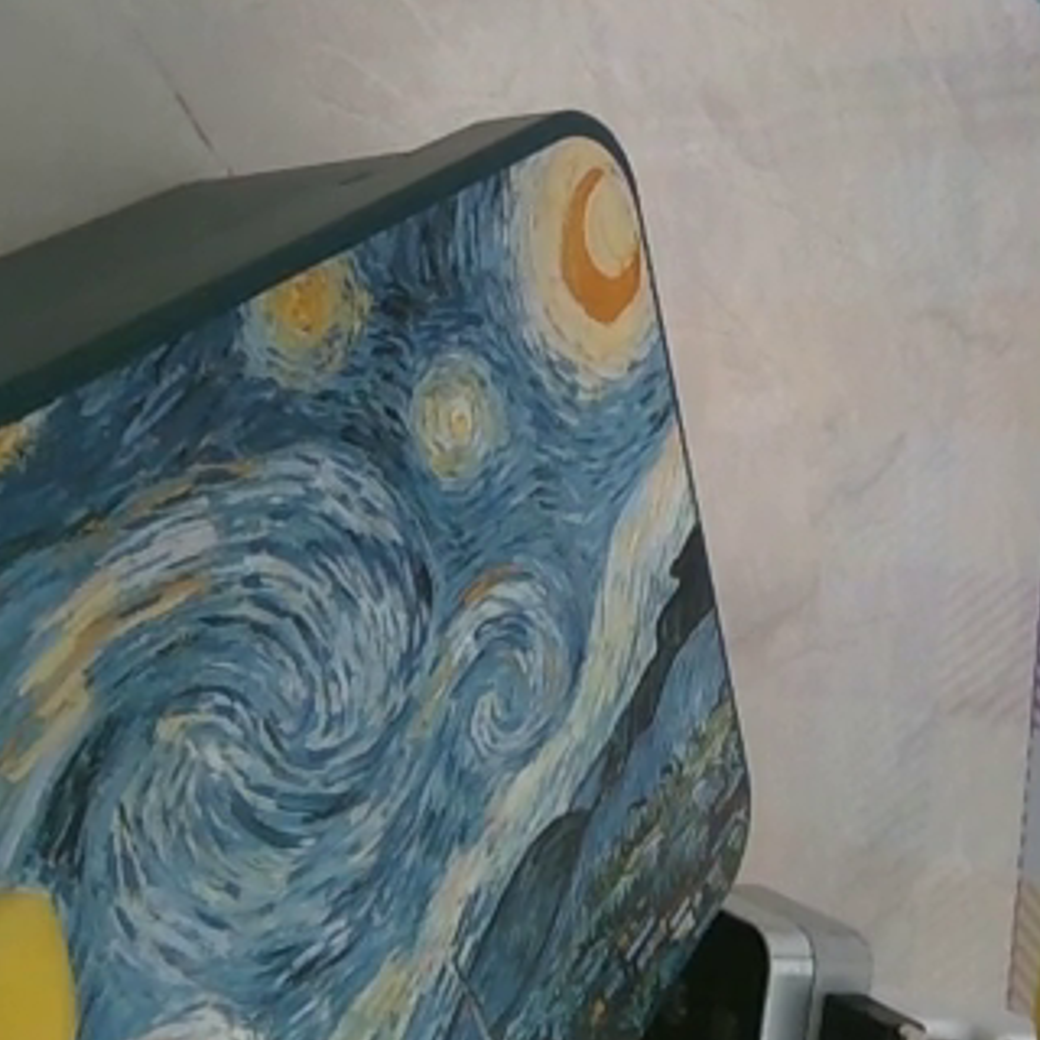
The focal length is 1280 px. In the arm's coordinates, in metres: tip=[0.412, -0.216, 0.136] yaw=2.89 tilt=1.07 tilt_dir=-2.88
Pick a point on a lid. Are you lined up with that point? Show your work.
Lid: at (271, 706)
Where the gripper would land if it went straight down: (177, 874)
Gap right in the image: about 0.011 m
Gap up in the image: about 0.013 m
Image right, in the arm's axes = (cos(yaw), sin(yaw)) = (cos(2.89), sin(2.89)) = (-0.969, 0.249)
Image up, in the arm's axes = (-sin(yaw), cos(yaw)) = (-0.249, -0.969)
Move = gap right * image right + gap up * image up = 0.011 * (-0.969, 0.249) + 0.013 * (-0.249, -0.969) = (-0.014, -0.010) m
Goal = tip + move = (0.412, -0.216) + (-0.014, -0.010) = (0.398, -0.226) m
Length of the move = sqrt((-0.014)^2 + (-0.010)^2) = 0.017 m
Lined up (within 0.02 m)? 0.017 < 0.02, so yes
